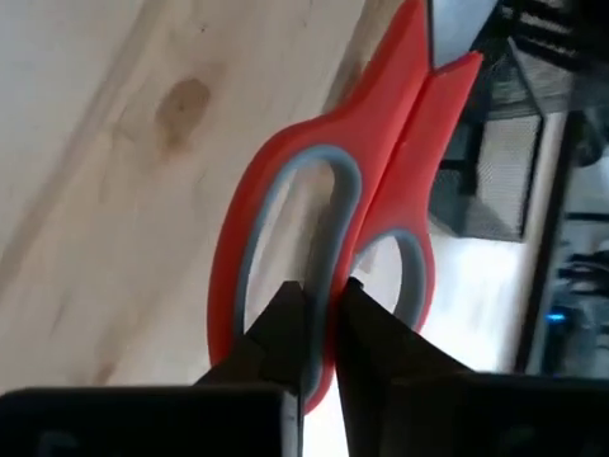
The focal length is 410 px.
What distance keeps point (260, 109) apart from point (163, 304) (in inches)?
3.75

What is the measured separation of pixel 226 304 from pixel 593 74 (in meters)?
0.29

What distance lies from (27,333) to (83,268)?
0.03 meters

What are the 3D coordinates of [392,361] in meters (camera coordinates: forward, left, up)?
(0.065, -0.014, -0.021)

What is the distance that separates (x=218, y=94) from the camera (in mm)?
169

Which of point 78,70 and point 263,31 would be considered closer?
point 78,70

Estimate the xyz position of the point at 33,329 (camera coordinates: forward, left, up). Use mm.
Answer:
(122, 84, -31)

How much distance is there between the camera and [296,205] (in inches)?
8.14

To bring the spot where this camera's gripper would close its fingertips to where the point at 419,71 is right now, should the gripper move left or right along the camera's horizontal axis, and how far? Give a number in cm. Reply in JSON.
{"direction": "right", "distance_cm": 2.5}

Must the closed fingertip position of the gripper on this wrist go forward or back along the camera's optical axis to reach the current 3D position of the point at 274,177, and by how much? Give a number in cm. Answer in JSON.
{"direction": "back", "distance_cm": 2.0}

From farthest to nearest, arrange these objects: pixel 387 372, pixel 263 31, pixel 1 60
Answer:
pixel 263 31 > pixel 1 60 > pixel 387 372

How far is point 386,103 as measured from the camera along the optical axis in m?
0.10

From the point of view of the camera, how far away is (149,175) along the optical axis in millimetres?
148

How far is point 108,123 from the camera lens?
0.14 metres

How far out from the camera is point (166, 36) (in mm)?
150

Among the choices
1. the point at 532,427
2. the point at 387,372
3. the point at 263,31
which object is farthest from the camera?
the point at 263,31

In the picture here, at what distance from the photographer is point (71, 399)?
33 millimetres

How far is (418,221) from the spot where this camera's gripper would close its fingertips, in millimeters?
35

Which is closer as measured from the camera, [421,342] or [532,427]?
[532,427]

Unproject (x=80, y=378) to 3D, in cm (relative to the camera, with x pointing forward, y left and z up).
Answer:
(13.3, 7.5, -5.1)

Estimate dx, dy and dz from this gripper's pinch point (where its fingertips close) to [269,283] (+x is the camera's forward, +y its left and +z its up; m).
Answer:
(0.087, 0.020, -0.008)

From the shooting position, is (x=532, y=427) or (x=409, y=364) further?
(x=409, y=364)

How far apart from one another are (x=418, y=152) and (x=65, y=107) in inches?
4.26

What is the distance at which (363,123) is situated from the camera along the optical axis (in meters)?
0.10

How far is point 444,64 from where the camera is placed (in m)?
0.11

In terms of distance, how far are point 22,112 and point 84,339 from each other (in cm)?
7.5

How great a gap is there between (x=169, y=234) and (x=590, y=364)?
262.3 cm
